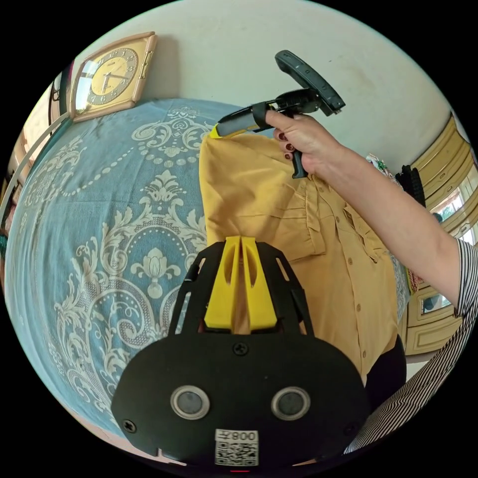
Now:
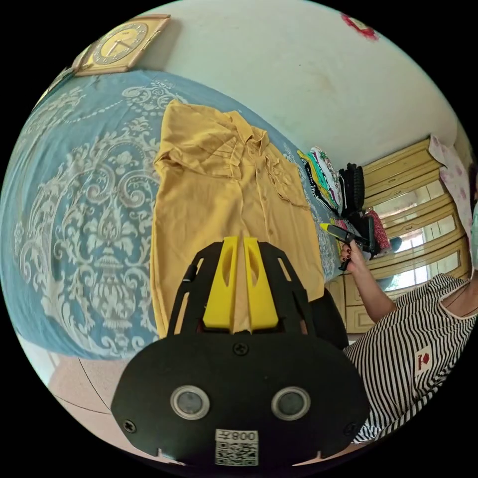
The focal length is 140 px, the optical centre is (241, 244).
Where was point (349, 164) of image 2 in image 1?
[403, 167]
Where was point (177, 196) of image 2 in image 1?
hidden
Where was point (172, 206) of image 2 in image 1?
hidden
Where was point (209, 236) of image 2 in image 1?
hidden
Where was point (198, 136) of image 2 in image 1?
[258, 189]
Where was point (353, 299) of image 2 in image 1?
[415, 319]
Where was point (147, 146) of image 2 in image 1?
[184, 229]
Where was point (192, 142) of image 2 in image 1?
[254, 204]
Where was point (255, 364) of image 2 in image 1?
on the gripper
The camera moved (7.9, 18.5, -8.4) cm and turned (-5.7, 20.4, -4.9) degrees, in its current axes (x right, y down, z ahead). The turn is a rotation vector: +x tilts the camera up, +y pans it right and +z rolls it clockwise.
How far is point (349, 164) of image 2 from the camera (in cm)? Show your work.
Match in image 1: (403, 167)
Lens distortion: too large to triangulate
Estimated depth ≈ 99.4 cm
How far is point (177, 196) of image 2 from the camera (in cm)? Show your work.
Match in image 1: hidden, so can't triangulate
Estimated depth ≈ 25.7 cm
